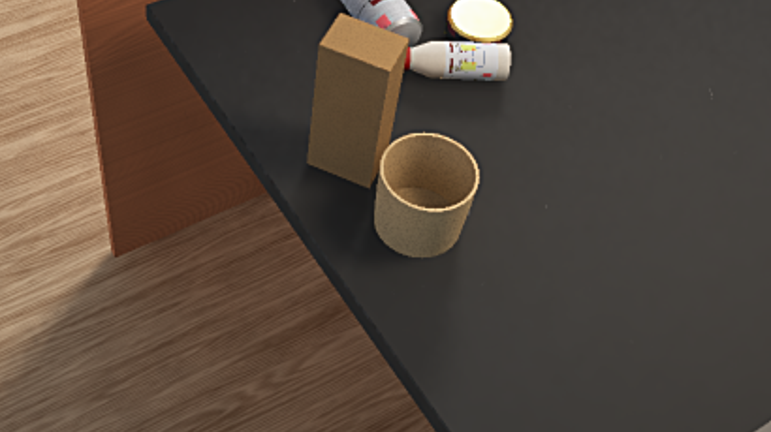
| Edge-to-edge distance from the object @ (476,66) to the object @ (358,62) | 12.2 centimetres |
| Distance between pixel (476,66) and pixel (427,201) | 20.3 centimetres |
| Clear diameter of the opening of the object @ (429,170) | 10.0 centimetres |
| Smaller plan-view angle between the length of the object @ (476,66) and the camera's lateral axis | 3 degrees |
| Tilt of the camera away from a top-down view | 37 degrees |
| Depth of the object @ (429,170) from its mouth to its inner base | 9.0 centimetres |
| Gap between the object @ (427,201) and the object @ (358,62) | 1.6 centimetres |
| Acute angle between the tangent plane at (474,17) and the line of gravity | 90 degrees |
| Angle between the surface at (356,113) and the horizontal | 90 degrees |
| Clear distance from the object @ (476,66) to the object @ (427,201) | 16.2 centimetres |
